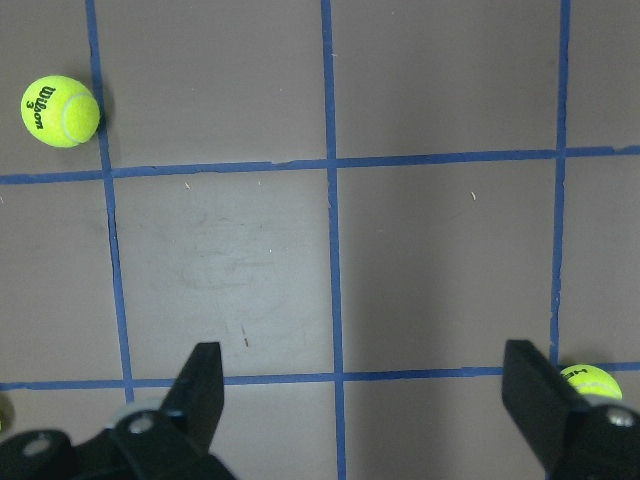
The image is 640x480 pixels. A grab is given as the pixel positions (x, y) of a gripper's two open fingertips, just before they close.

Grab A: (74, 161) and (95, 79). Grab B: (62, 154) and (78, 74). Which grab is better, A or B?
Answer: B

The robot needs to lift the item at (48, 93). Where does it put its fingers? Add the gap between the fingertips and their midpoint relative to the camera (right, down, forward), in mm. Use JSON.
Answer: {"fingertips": [[59, 157], [71, 67]], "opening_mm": 86, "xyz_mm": [-254, -121, 450]}

